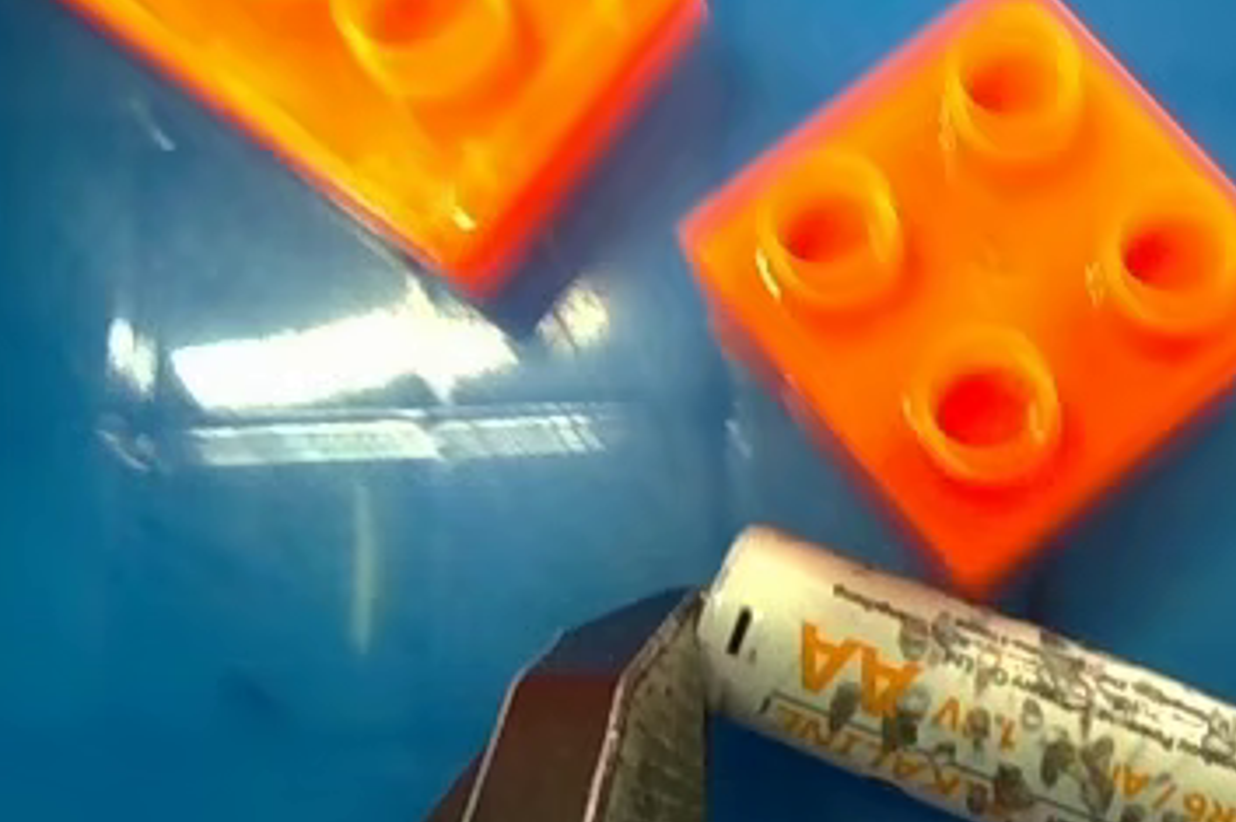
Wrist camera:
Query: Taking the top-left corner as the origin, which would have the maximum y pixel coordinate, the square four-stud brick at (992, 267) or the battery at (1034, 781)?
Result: The battery
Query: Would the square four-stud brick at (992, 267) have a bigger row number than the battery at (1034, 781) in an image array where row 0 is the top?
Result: No
